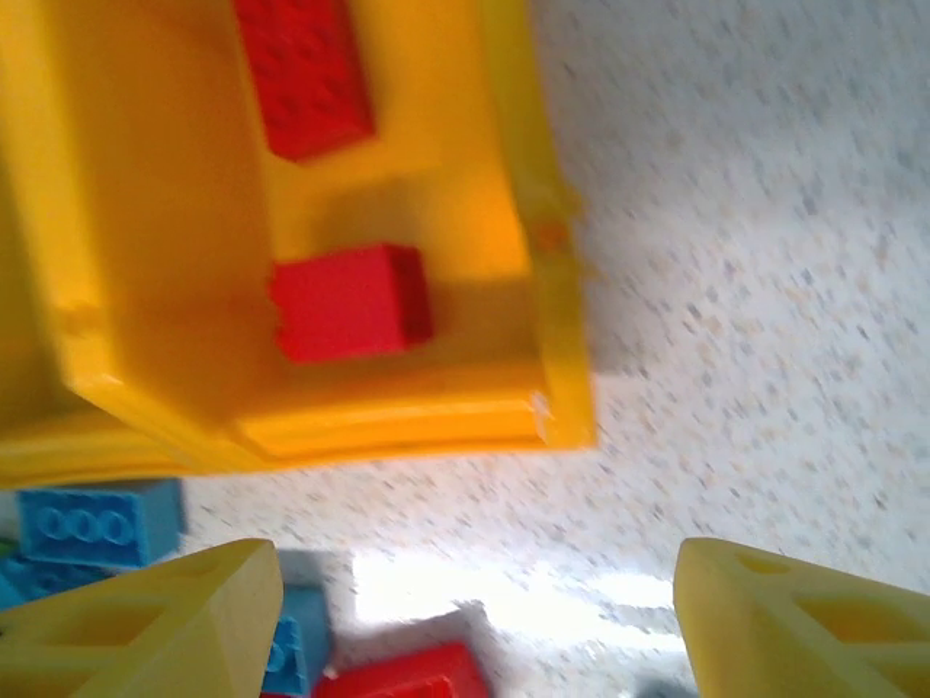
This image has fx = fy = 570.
If a laser pointer's dot moved from the light blue lego at pixel [114, 524] to the red lego at pixel [350, 304] on a screen displaying this picture, would it travel left or right?
Right.
If someone pokes the right side of the red lego at pixel [350, 304] from the camera's perspective, does it slide farther or closer with respect to the light blue lego at pixel [114, 524]?
Closer.
